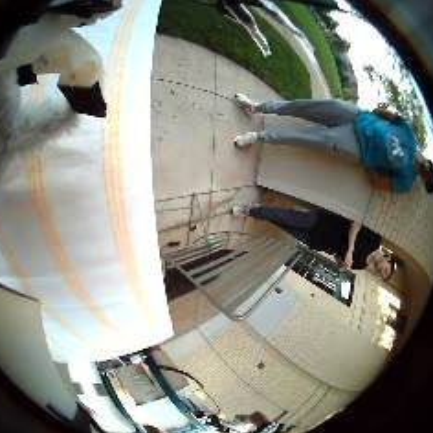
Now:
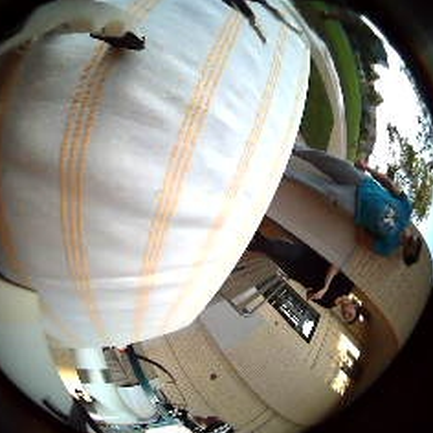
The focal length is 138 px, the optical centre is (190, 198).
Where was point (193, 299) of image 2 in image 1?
[123, 313]
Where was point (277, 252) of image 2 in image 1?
[293, 223]
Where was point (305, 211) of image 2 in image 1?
[307, 171]
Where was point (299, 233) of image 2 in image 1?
[309, 196]
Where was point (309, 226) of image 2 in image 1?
[316, 186]
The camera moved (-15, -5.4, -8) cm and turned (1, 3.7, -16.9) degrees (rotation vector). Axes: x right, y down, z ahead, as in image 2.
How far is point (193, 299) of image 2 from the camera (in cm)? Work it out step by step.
Same point in image 1: (123, 313)
Lens distortion: too large to triangulate
Depth by eye ≈ 21.2 cm
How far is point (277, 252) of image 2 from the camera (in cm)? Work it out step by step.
Same point in image 1: (293, 223)
Lens distortion: too large to triangulate
Depth by eye ≈ 120.0 cm
